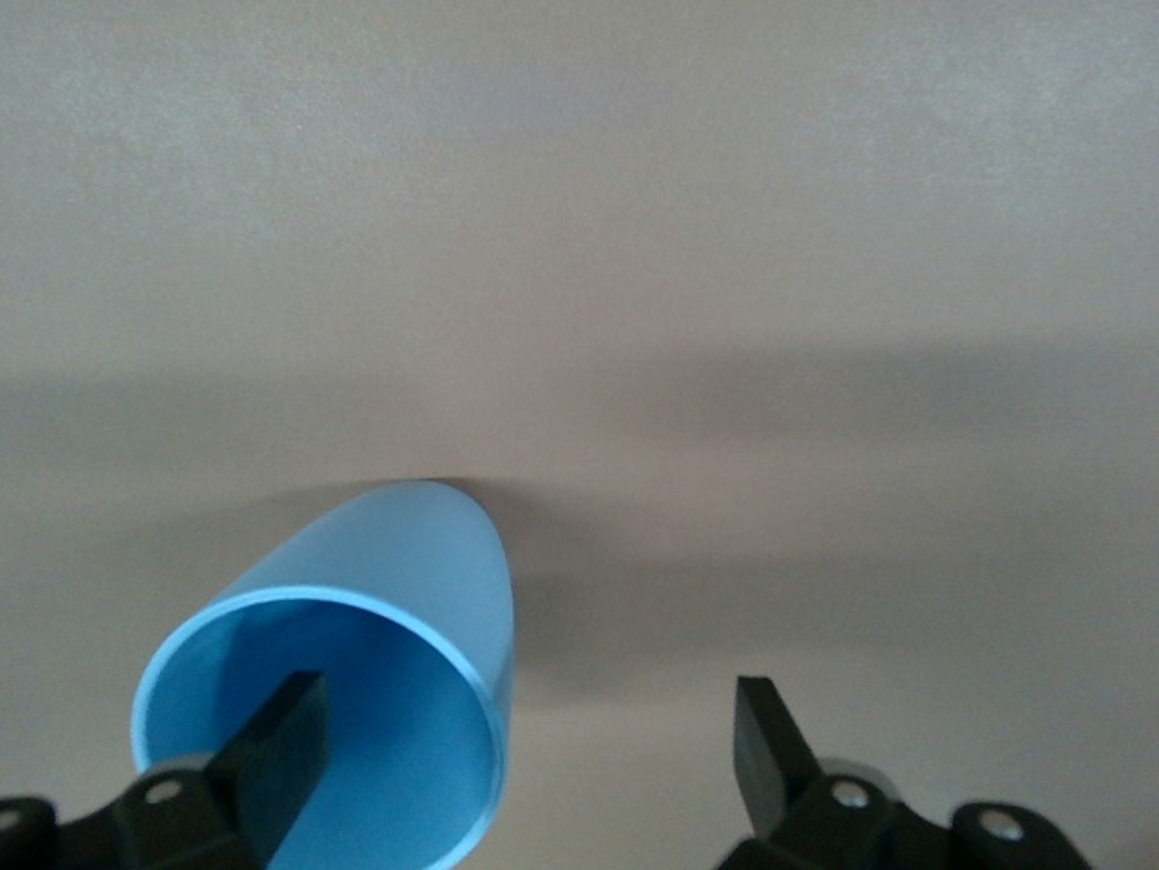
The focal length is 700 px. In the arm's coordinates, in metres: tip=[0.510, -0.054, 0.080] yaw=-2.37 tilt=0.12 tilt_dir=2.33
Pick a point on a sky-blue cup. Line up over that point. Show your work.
Sky-blue cup: at (384, 597)
Where the gripper would land: (551, 550)
Offset right in the picture ≈ -0.029 m
Offset up in the picture ≈ 0.032 m, ignoring height (the point only appears below the landing spot because of the viewpoint)
Picture right, in the arm's axes = (cos(yaw), sin(yaw)) = (cos(-2.37), sin(-2.37)) = (-0.717, -0.697)
Picture up, in the arm's axes = (-sin(yaw), cos(yaw)) = (0.697, -0.717)
Move = offset right · picture right + offset up · picture up = -0.029 · (-0.717, -0.697) + 0.032 · (0.697, -0.717) = (0.043, -0.003) m
Goal = tip + move = (0.510, -0.054) + (0.043, -0.003) = (0.553, -0.057) m
Distance to move = √(0.043² + (-0.003)²) = 0.043 m
Lined up before the move (within 0.02 m)? 0.043 ≥ 0.02, so no
